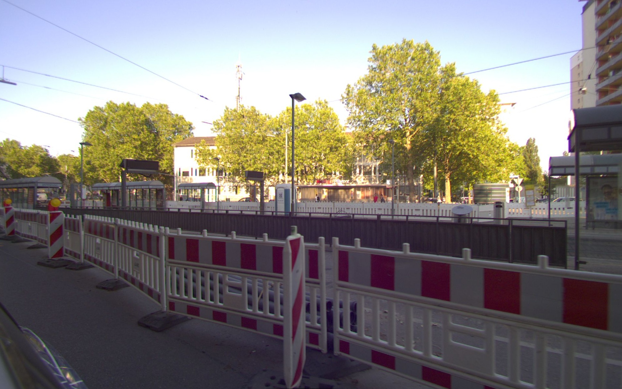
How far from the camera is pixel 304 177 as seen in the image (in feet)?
183

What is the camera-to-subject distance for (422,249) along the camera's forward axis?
296 inches

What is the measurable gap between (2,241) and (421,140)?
33865 mm

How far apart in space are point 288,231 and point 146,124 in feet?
254

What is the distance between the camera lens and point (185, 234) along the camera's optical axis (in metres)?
12.7

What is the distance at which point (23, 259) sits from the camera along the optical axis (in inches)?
314

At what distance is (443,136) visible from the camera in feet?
126

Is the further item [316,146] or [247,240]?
[316,146]

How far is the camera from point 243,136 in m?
51.0

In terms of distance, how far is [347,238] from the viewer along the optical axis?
867 centimetres

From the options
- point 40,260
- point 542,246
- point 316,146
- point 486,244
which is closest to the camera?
point 542,246

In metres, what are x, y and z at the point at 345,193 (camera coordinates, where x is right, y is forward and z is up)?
(5.20, 42.29, 0.05)

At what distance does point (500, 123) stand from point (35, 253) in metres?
45.7

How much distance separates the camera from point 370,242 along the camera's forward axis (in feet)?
27.2

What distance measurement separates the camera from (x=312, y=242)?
30.5 feet

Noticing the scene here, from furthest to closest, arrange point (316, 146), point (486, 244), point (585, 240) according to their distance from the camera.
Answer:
point (316, 146)
point (486, 244)
point (585, 240)

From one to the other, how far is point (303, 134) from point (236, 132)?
10.3 metres

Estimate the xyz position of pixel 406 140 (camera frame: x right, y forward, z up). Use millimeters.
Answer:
(11625, 37319, 5983)

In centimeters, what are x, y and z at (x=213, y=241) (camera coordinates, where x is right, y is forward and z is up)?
(-309, 1081, -157)

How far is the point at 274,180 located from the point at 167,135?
1197 inches

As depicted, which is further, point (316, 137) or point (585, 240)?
point (316, 137)

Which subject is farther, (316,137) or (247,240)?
(316,137)

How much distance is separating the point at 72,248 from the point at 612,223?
62.4ft
